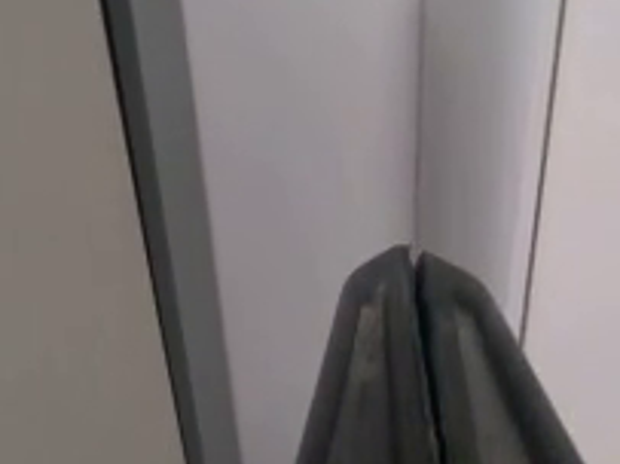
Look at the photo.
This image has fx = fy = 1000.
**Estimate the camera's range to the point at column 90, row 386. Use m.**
0.606 m

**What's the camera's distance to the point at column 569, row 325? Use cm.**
60.0 cm

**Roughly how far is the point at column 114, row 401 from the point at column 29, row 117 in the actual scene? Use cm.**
20.0 cm

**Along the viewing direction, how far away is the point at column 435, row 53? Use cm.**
76.3 cm

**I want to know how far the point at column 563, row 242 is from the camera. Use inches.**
22.1 in

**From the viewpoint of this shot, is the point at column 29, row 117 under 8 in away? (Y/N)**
N

